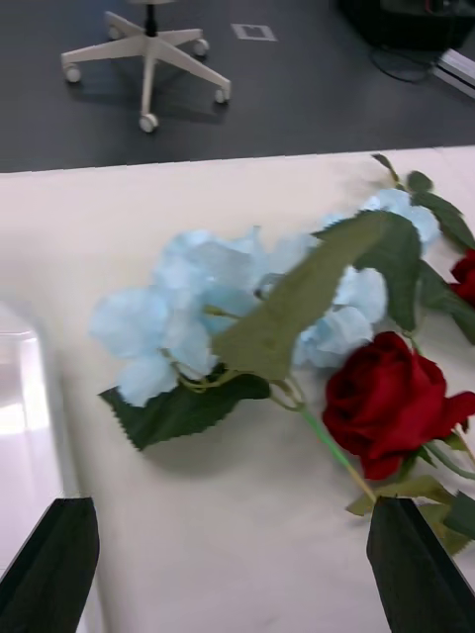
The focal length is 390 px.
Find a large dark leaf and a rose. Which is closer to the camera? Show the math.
Large dark leaf: at (434, 291), depth ≈ 29.9 cm
Rose: at (385, 401), depth ≈ 22.2 cm
Comparison: 22.2 < 29.9
Answer: rose
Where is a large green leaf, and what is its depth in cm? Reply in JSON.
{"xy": [266, 341], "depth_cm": 17.4}
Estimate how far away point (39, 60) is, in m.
1.593
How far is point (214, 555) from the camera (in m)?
0.223
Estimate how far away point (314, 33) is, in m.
2.157
